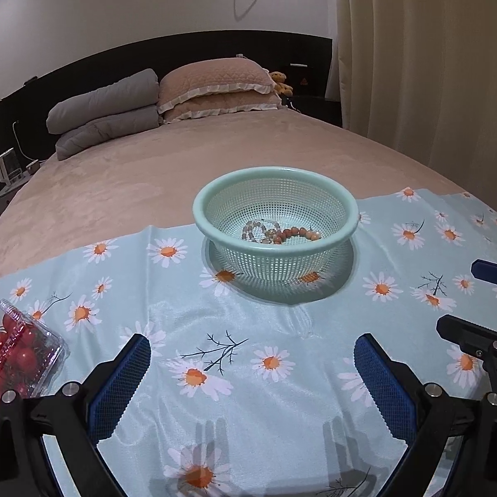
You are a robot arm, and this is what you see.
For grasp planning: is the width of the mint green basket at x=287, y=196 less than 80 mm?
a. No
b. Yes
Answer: a. No
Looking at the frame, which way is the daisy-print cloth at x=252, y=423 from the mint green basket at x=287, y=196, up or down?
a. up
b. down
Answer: b. down
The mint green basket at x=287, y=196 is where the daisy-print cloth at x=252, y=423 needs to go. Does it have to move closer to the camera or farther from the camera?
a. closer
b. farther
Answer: b. farther
